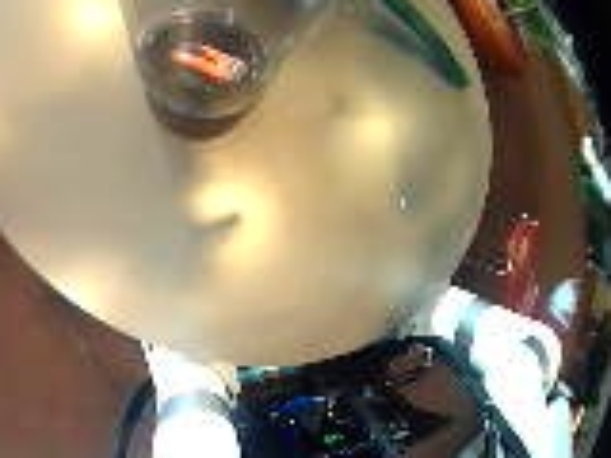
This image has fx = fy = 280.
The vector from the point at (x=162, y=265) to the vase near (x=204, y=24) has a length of two hundred sixty-five millimetres.
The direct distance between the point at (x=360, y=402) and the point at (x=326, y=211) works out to two hundred seventy-two millimetres.
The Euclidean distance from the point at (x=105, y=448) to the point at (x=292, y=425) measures one thousand two hundred forty-eight millimetres.
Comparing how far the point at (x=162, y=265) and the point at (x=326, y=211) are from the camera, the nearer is the point at (x=162, y=265).
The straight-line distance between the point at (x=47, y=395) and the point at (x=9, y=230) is one thousand two hundred forty-four millimetres.
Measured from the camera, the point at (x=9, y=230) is two hundred ten millimetres away.
